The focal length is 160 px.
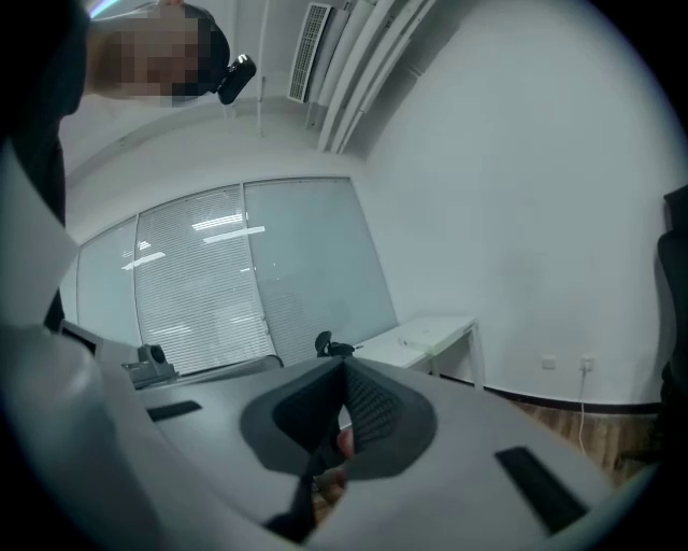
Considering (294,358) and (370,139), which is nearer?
(294,358)

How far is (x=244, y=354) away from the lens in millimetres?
976

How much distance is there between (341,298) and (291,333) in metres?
0.47

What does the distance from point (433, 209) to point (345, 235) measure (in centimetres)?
77.7

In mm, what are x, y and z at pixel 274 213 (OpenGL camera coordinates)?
(-597, 526, -1251)

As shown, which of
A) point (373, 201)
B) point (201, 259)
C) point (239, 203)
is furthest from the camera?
point (373, 201)

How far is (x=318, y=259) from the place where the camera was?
1.32m

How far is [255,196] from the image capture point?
1214 millimetres

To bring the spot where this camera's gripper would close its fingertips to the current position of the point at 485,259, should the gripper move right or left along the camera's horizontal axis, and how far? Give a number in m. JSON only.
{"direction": "right", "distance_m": 0.926}

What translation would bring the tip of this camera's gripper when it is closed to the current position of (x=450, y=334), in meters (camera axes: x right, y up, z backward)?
(0.576, -0.261, -0.652)

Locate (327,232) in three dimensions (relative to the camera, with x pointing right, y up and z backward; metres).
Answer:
(-0.160, 0.378, -1.388)

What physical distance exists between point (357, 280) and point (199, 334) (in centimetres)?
131.3

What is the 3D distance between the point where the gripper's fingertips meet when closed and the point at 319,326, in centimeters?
118.0

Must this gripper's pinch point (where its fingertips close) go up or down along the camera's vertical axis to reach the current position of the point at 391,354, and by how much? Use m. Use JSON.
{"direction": "down", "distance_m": 0.410}

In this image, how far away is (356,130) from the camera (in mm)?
1647

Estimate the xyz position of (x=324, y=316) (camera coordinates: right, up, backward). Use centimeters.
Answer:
(-16.9, -32.2, -124.7)

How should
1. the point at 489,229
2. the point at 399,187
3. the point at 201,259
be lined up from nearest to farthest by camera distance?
1. the point at 489,229
2. the point at 201,259
3. the point at 399,187

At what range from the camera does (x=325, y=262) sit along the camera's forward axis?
1334mm

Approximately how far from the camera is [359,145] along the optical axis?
66.68 inches

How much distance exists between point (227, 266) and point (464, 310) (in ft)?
6.02

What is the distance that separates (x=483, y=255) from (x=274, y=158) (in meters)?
1.97

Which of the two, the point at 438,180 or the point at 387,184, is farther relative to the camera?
the point at 387,184

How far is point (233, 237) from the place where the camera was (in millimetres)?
1095

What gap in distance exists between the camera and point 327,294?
4.232 ft

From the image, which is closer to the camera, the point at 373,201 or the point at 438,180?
the point at 438,180

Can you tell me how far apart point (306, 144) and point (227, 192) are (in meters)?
1.01

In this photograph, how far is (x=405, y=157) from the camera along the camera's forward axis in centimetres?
120.3
